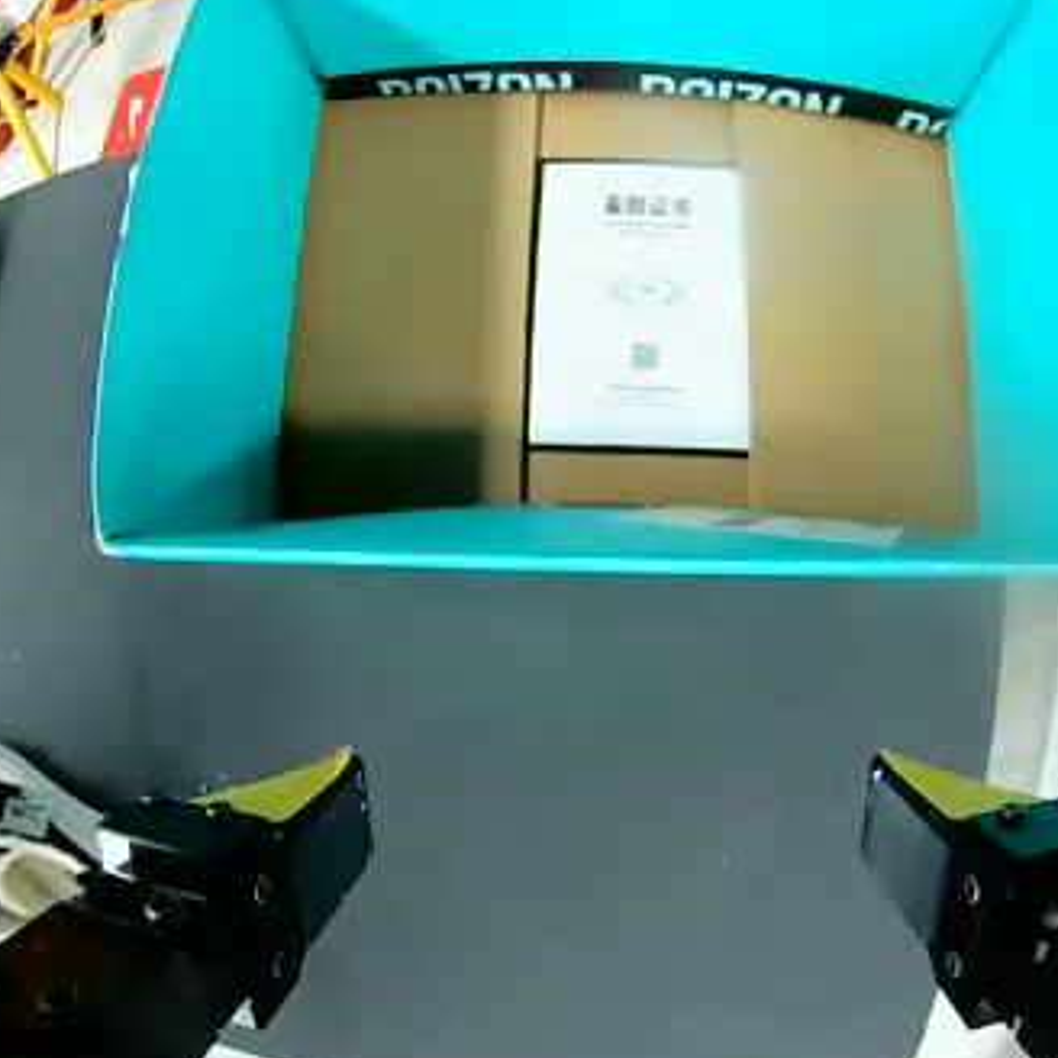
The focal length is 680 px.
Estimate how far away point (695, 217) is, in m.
0.347
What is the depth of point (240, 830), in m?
0.071
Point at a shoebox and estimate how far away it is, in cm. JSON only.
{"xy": [640, 220], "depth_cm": 34.7}
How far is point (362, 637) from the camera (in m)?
0.350
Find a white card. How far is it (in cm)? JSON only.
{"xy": [640, 304], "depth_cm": 34.7}
